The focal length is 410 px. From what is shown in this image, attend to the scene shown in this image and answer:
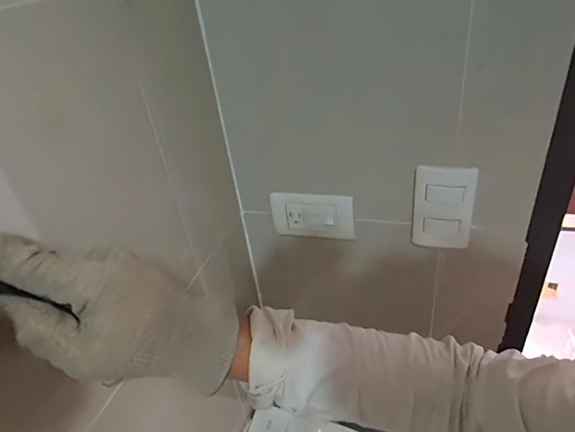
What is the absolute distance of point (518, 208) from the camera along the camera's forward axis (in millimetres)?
465

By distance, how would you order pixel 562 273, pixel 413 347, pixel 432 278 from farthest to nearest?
pixel 562 273 > pixel 432 278 > pixel 413 347

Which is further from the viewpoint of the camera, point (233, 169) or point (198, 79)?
point (233, 169)

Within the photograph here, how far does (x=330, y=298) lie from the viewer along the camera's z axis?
0.68 metres

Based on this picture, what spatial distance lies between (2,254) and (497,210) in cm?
46.2

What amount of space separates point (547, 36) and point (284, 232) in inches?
15.67

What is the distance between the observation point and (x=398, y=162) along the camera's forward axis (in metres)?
0.48

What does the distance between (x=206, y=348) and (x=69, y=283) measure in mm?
97

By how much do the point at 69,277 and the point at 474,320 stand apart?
540 mm

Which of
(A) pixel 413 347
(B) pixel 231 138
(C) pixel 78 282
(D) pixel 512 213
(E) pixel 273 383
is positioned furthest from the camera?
(B) pixel 231 138

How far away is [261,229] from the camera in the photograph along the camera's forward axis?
0.61m

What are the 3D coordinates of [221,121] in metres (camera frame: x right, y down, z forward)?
(-0.082, -0.119, 0.524)

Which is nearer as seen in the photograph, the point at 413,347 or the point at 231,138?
the point at 413,347

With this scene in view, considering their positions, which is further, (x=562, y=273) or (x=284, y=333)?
(x=562, y=273)

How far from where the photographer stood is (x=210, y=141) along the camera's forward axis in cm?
53.9

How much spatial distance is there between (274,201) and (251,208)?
49 mm

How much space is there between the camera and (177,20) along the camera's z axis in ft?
1.53

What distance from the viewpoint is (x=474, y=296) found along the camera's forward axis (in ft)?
1.86

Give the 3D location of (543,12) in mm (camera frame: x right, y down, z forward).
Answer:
(158, -125, 241)

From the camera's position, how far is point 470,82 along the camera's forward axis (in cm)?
43.4

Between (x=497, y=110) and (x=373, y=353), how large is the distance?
0.31 m

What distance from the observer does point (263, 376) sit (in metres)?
0.30

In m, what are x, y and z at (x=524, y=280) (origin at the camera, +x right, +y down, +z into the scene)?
(0.334, 0.092, 0.555)
